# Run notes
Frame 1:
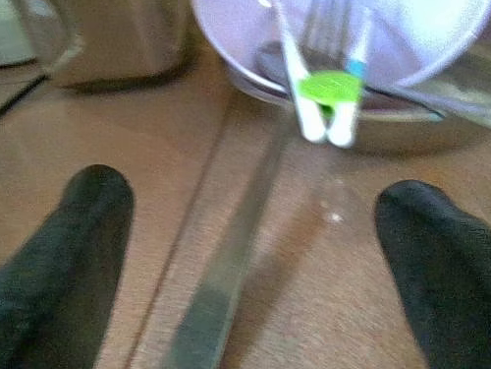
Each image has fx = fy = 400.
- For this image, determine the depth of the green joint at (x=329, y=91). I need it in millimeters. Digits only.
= 148
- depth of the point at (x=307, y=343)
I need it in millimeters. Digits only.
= 121
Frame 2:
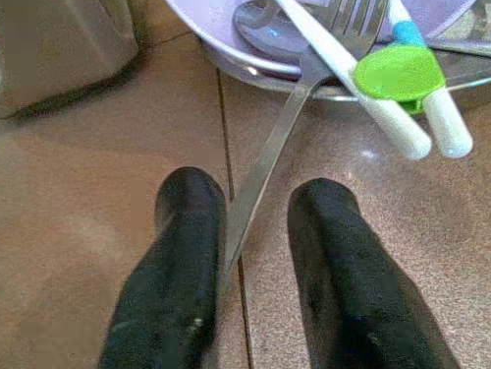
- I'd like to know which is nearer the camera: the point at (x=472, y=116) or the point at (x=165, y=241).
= point at (x=165, y=241)
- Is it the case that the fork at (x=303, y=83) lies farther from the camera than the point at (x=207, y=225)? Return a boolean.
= true
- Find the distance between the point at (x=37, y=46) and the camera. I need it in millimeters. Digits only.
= 205
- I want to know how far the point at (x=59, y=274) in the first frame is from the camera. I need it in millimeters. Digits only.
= 62
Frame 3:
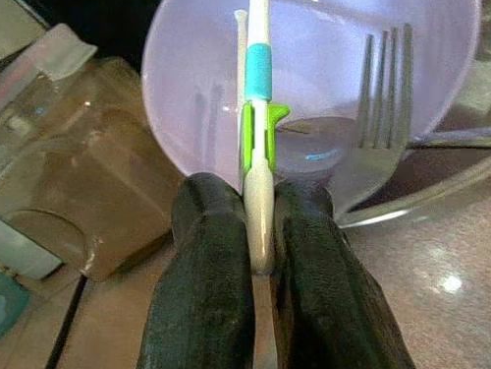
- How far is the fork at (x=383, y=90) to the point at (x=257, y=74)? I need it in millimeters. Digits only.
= 74
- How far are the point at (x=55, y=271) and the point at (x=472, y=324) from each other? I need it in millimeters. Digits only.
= 400
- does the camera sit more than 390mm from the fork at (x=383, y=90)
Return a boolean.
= false
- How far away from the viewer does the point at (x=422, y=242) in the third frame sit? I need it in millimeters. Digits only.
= 146
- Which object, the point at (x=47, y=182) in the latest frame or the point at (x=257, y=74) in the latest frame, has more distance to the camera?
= point at (x=47, y=182) in the latest frame
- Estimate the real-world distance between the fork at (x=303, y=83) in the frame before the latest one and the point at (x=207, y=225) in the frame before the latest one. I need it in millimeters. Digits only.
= 84
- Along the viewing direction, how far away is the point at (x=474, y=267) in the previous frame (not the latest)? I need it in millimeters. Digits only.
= 122
